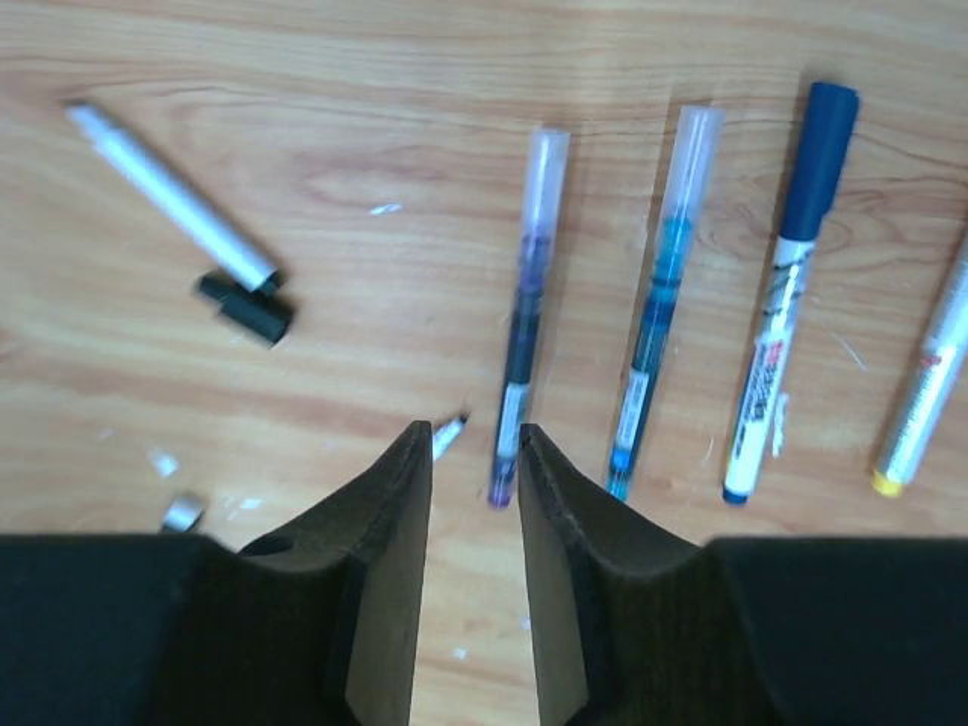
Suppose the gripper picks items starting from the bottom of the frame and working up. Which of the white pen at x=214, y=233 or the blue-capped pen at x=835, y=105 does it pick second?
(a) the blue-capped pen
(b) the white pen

(a)

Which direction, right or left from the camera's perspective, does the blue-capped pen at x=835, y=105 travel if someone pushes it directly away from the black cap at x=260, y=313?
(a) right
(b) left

(a)

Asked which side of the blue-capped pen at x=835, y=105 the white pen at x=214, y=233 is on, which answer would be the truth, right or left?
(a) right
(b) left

(b)

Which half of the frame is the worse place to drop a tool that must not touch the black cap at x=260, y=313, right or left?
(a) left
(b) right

(a)

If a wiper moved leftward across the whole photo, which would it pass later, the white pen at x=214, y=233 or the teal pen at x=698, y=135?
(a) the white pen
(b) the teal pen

(a)

